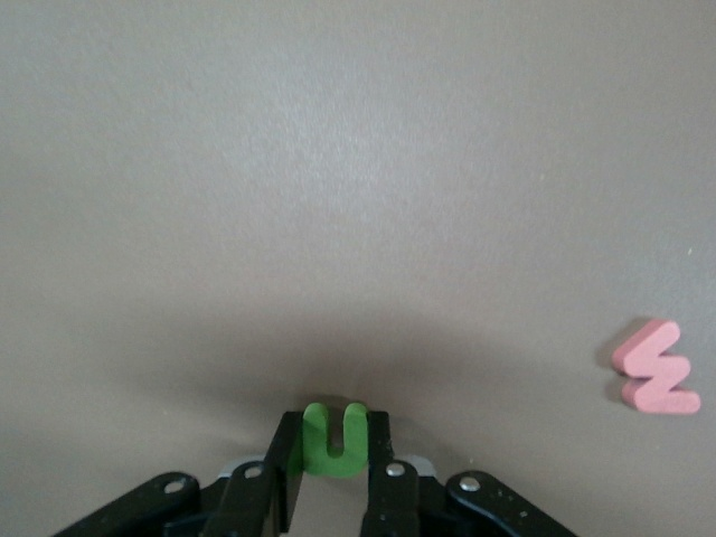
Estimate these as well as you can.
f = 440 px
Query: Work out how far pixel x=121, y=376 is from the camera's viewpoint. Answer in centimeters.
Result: 15.9 centimetres.
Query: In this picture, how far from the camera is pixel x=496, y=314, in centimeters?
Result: 16.2 centimetres.
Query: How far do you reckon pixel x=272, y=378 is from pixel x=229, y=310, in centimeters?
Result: 3.0 centimetres.
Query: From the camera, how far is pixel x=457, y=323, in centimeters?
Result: 16.1 centimetres.
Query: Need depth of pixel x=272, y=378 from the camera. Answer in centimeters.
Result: 16.1 centimetres.
